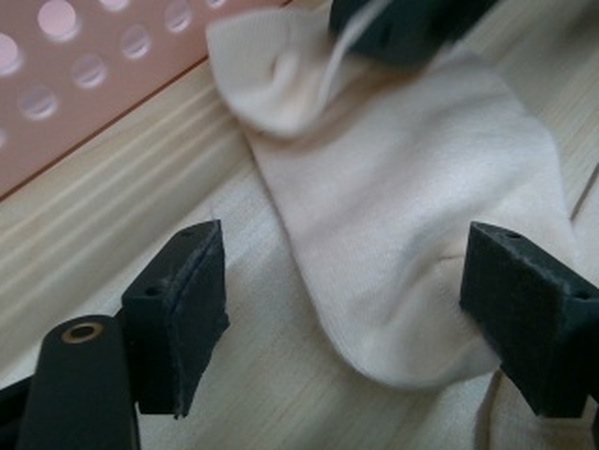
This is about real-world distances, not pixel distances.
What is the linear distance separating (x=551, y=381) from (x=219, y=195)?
0.092m

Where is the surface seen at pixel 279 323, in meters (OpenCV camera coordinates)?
(-0.005, 0.026, 0.106)

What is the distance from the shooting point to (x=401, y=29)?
0.318ft

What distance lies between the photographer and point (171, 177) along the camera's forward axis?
0.403 feet

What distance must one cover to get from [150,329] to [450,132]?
0.273 feet

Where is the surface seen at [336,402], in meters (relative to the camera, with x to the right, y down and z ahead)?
(0.009, 0.043, 0.099)

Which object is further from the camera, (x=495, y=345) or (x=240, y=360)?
(x=240, y=360)

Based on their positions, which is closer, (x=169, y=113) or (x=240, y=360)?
(x=240, y=360)

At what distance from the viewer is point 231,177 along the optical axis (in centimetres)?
12.3

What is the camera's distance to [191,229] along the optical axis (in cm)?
8.9

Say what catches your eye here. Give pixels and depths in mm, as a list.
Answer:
- cream sock (399, 214): 91 mm

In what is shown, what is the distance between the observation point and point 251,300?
0.356 ft

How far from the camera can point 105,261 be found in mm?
112

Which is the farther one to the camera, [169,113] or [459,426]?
[169,113]

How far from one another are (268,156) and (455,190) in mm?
56

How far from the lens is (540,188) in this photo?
100 mm

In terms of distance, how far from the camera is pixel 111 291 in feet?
0.357

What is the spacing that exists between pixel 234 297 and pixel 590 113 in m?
0.133
